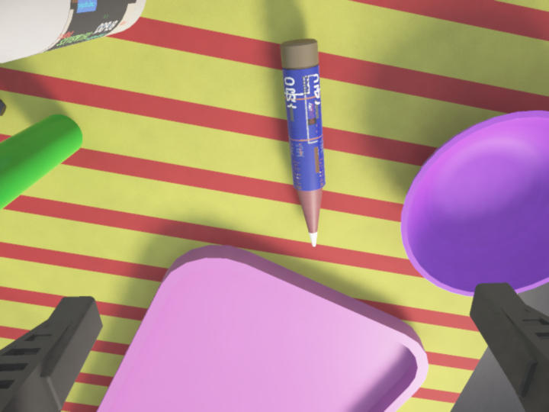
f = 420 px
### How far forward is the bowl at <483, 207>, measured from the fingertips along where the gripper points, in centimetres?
11.6 cm

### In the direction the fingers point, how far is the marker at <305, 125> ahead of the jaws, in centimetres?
10.5 cm

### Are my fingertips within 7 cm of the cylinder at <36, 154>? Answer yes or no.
No

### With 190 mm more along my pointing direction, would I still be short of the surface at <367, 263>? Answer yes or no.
No

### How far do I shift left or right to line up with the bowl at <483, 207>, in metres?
Right by 0.117 m

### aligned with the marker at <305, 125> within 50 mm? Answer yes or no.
Yes

